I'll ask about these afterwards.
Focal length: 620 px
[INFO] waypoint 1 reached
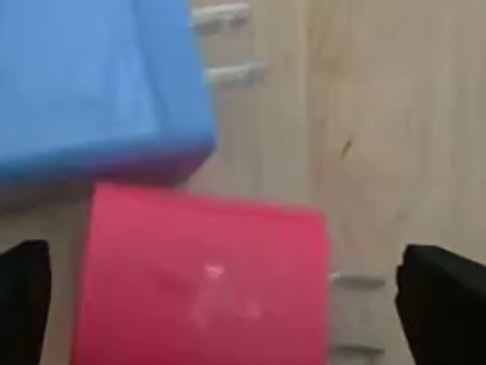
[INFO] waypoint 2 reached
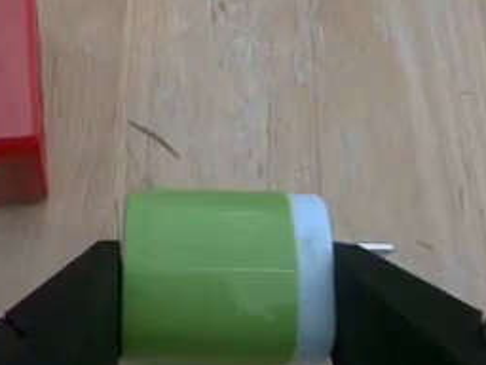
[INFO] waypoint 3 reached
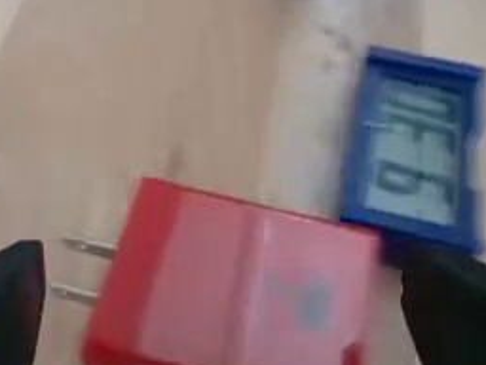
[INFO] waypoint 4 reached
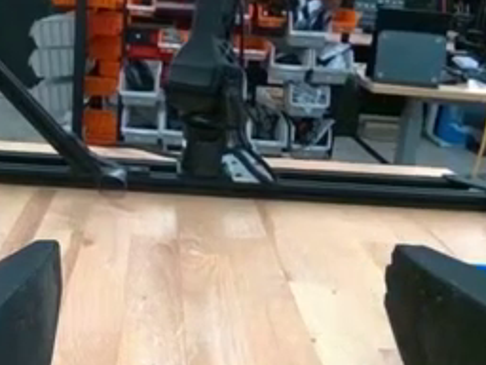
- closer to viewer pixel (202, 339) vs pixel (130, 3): Pixel (202, 339)
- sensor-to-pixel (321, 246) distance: 0.64 metres
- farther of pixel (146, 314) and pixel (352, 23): Pixel (352, 23)
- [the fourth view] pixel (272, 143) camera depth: 2.39 metres
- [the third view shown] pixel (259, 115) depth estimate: 0.19 metres
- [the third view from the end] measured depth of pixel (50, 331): 0.07 metres
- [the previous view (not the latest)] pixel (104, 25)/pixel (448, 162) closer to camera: Pixel (448, 162)
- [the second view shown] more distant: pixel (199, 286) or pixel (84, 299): Pixel (199, 286)
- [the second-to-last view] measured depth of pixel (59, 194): 0.17 metres
